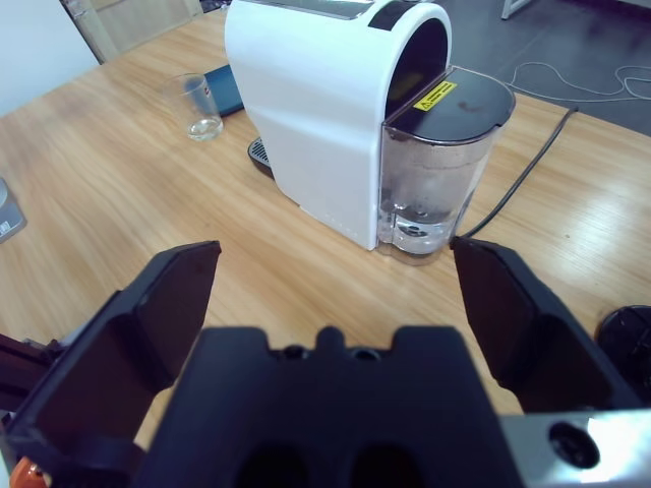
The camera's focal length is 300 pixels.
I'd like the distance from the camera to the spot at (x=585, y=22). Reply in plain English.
From where the picture was taken, the spot at (x=585, y=22) is about 225.7 cm away.
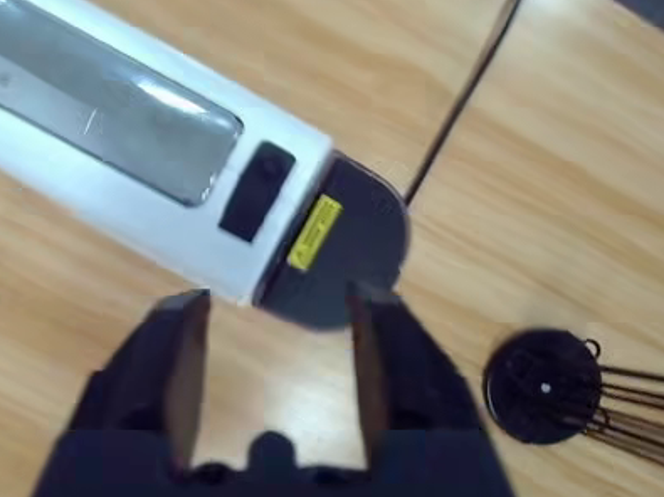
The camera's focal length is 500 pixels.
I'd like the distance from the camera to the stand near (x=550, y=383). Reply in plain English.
From where the picture was taken, the stand near (x=550, y=383) is about 47.8 cm away.
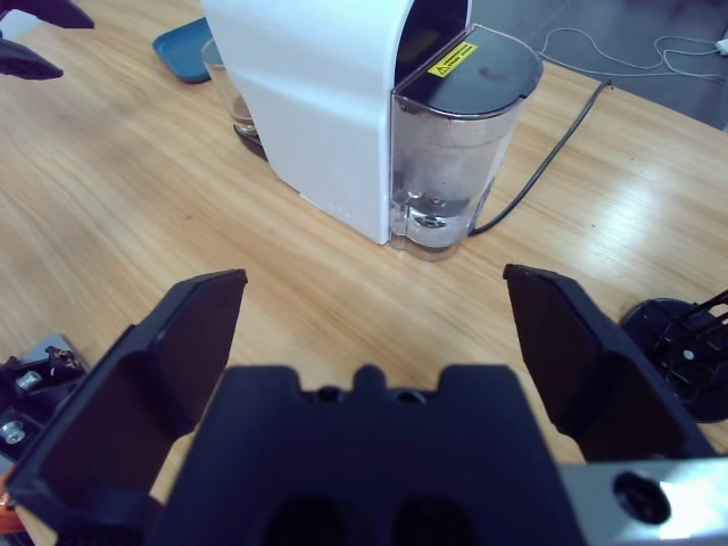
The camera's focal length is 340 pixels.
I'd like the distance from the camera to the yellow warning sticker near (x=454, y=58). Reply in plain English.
From where the picture was taken, the yellow warning sticker near (x=454, y=58) is about 22.8 cm away.
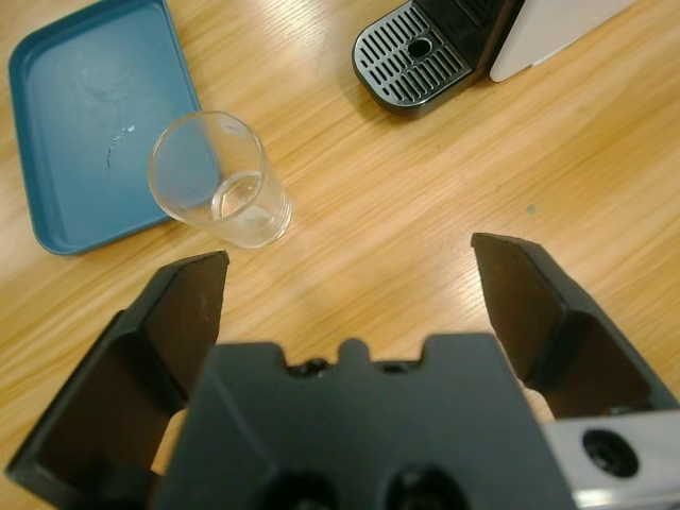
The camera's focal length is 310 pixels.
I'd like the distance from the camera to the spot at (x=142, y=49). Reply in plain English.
From where the picture was taken, the spot at (x=142, y=49) is about 29.4 cm away.
